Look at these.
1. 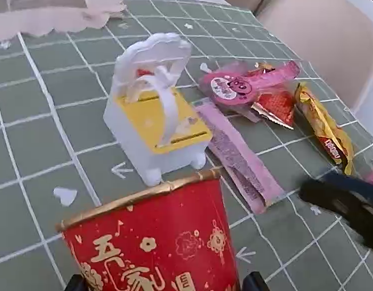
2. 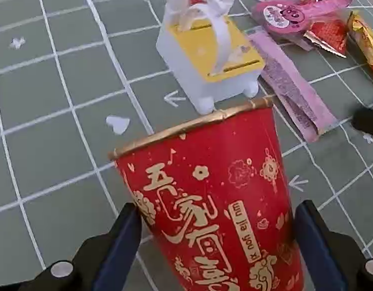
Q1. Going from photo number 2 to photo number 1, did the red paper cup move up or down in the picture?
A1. Down

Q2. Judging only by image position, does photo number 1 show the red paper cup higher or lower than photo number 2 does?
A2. Lower

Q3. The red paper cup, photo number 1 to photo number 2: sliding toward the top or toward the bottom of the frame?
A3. Toward the top

